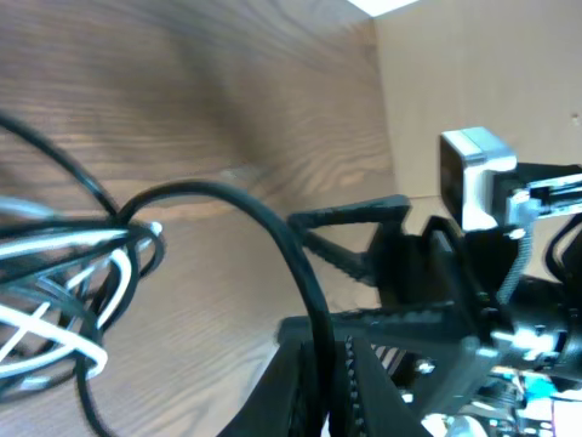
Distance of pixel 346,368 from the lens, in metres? About 0.083 metres
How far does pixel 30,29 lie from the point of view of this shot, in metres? About 0.303 metres
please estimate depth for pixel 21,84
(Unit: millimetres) About 295 millimetres
